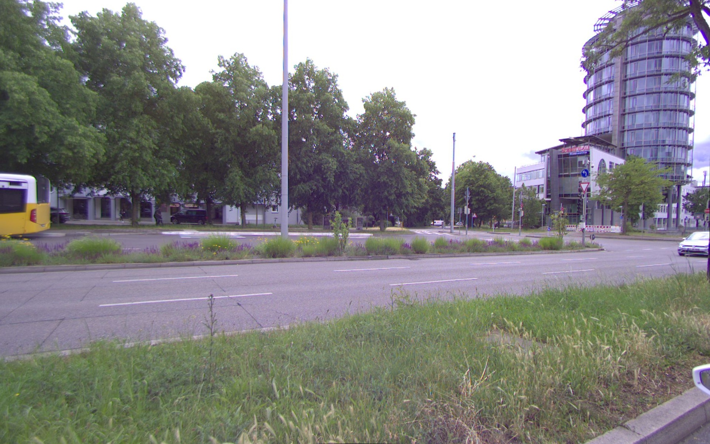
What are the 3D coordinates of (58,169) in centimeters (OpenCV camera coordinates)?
(-1822, -324, 2217)

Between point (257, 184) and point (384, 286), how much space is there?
82.4ft

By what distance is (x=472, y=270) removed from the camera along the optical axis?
11.6 metres

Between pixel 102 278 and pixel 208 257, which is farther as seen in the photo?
pixel 208 257

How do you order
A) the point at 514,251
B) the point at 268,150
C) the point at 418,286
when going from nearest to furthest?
the point at 418,286 < the point at 514,251 < the point at 268,150

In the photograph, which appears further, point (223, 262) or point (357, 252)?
point (357, 252)

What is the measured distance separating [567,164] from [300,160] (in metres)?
56.9

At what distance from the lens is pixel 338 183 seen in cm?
3513

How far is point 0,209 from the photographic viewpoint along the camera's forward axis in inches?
667

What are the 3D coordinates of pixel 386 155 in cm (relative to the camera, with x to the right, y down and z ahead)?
(287, -653, 3599)

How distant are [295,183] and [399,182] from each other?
997 centimetres

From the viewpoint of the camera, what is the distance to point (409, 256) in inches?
630

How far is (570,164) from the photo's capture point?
7329cm

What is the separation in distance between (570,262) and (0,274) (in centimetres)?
1854

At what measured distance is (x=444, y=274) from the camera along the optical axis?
10.4 metres

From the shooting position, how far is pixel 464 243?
19.6 m

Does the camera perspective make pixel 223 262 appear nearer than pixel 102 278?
No

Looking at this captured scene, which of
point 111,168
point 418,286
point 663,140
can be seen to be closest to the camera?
point 418,286

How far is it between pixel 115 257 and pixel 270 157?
21.4m

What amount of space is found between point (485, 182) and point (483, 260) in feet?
178

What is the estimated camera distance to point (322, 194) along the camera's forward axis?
34.2 meters

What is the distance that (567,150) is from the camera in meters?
67.2

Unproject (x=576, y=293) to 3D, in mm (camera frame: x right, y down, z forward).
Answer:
(3584, 1091, 5967)
